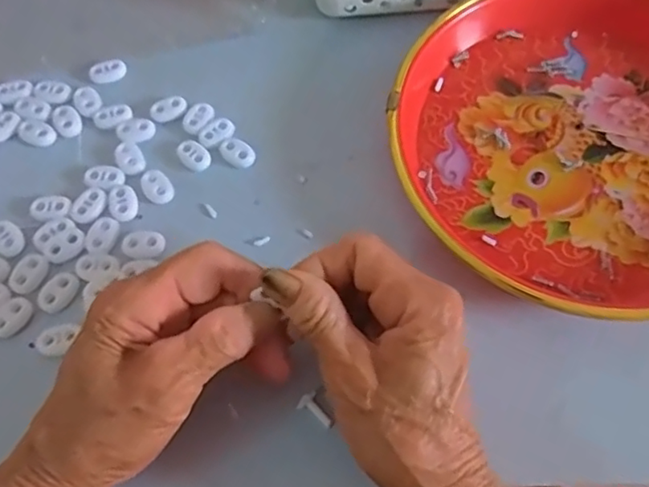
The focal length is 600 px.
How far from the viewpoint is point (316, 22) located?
0.397 meters

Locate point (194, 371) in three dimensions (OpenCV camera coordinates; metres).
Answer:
(-0.050, 0.050, 0.240)

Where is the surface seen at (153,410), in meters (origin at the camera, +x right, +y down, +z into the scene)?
(-0.064, 0.063, 0.233)

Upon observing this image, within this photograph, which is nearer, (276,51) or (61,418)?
(61,418)

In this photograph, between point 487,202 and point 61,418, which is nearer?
point 61,418

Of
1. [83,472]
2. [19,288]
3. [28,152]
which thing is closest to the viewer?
[83,472]

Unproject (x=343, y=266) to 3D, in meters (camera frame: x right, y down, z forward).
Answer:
(0.008, 0.010, 0.257)

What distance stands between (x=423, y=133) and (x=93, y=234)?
19.5 cm

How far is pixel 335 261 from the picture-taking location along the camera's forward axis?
0.845 ft

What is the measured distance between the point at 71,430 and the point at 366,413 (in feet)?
0.368

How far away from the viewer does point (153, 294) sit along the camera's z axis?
0.251m

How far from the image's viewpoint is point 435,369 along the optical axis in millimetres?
232

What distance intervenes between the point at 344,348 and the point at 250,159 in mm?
158

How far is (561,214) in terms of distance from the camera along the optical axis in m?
0.329

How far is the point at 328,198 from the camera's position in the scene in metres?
0.345

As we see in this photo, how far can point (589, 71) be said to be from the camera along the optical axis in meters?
0.370

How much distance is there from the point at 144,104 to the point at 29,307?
0.138m

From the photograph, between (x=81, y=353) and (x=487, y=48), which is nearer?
(x=81, y=353)

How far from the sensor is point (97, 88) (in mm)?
384

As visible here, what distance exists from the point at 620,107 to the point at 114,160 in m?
0.302

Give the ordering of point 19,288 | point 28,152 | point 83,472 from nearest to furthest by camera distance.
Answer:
1. point 83,472
2. point 19,288
3. point 28,152

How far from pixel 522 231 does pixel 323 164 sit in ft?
0.391

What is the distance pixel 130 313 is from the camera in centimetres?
24.8
